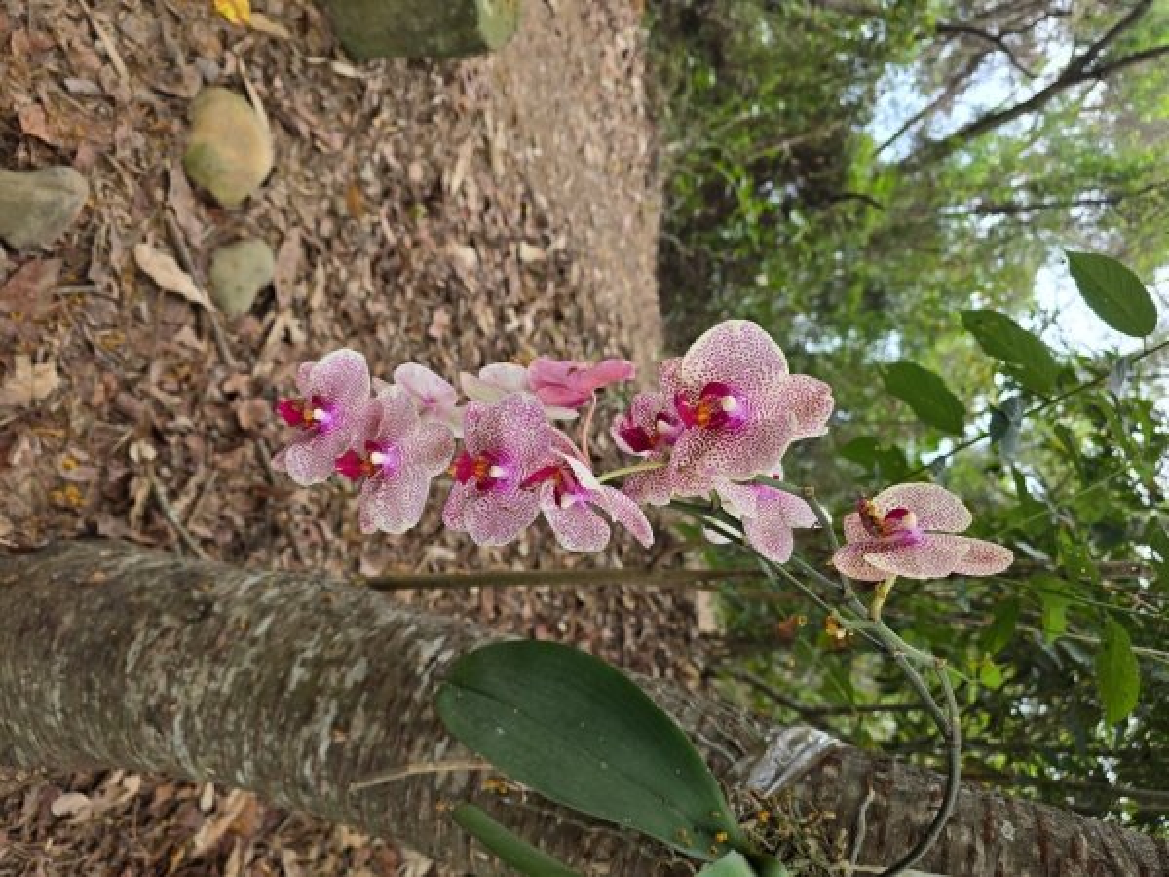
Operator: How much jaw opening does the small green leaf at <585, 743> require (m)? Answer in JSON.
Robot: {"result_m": 0.071}
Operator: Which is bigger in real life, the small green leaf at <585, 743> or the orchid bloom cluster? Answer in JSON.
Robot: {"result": "orchid bloom cluster"}
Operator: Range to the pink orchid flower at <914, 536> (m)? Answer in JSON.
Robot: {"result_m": 0.743}
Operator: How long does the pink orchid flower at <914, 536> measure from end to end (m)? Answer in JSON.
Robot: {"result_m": 0.079}
